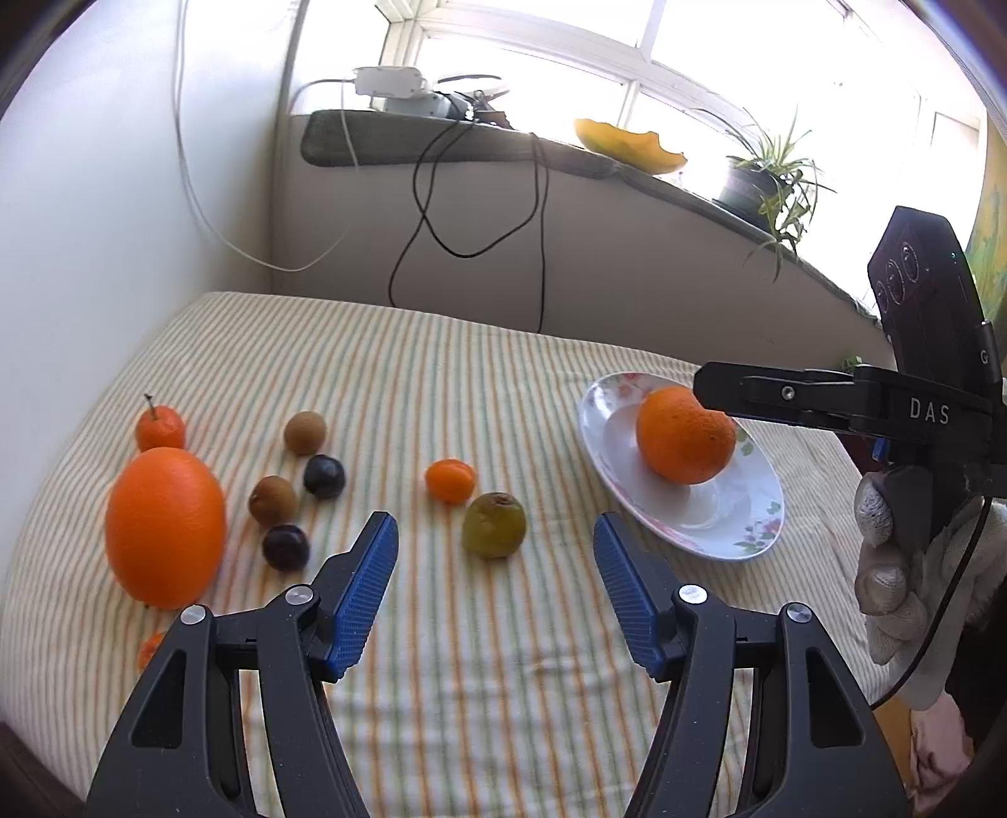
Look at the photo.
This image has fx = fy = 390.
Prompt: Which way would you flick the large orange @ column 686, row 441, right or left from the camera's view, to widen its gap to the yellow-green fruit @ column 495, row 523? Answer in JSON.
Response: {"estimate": "right"}

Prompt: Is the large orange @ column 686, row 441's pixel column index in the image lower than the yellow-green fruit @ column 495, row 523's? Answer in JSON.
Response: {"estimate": "no"}

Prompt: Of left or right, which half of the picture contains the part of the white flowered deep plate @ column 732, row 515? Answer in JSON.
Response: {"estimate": "right"}

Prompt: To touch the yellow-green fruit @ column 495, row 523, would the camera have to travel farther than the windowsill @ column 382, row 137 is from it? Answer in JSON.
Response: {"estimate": "no"}

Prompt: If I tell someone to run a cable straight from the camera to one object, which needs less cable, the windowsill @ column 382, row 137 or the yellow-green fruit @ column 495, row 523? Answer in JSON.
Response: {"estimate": "the yellow-green fruit"}

